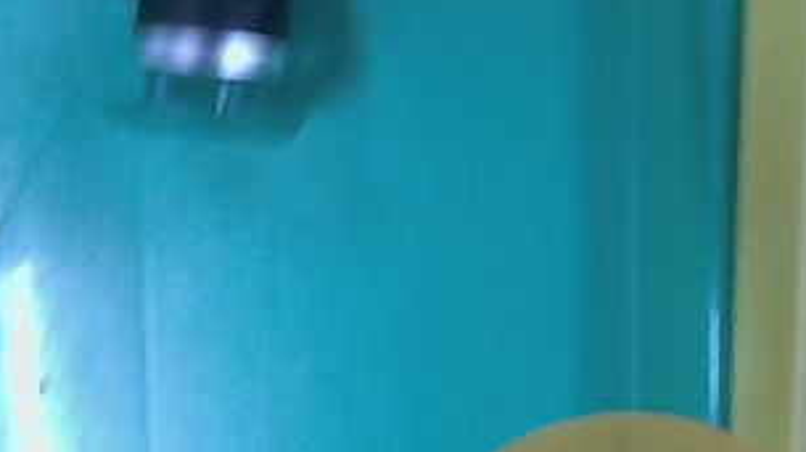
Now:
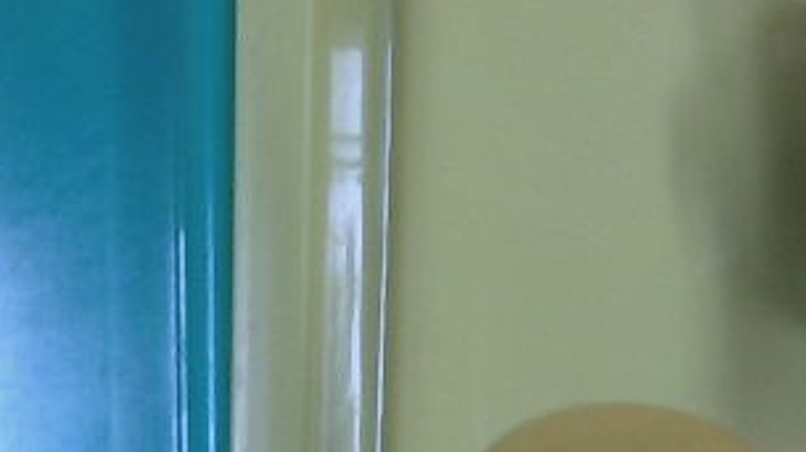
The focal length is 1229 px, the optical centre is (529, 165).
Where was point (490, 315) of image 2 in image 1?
out of view
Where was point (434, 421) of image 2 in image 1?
out of view
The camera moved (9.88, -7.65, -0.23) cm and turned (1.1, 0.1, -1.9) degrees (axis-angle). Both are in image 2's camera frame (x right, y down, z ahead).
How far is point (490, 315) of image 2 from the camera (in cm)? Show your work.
Same point in image 1: out of view, so can't triangulate
Depth by eye ≈ 25.8 cm
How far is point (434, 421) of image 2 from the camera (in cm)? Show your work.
Same point in image 1: out of view, so can't triangulate
Depth by eye ≈ 26.0 cm
